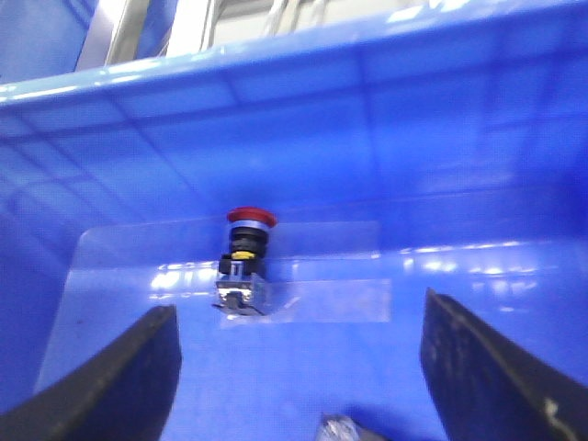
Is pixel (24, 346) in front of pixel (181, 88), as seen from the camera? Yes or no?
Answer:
no
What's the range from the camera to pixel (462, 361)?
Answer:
I'd estimate 0.092 metres.
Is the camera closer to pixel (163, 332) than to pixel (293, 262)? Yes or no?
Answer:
yes
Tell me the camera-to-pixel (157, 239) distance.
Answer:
Roughly 0.387 metres.
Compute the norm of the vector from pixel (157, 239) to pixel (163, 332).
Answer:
approx 0.297 metres
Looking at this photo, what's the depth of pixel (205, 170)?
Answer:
It's 0.318 metres away.
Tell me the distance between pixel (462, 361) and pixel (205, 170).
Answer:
That's roughly 0.252 metres.
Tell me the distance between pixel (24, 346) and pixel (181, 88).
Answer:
0.238 metres
